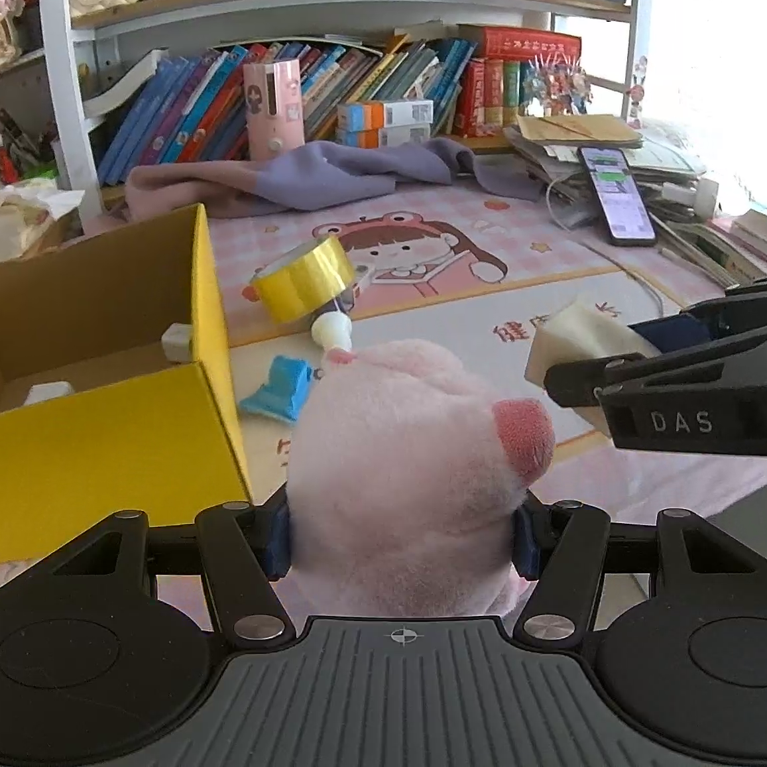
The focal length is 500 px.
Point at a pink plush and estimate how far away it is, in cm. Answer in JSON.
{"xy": [410, 474], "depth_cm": 10.4}
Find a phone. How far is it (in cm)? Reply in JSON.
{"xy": [627, 217], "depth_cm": 57.3}
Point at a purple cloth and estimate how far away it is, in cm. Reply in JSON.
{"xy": [317, 176], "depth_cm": 60.9}
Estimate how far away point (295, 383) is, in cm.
33.5
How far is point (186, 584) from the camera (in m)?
0.236
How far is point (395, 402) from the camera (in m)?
0.114
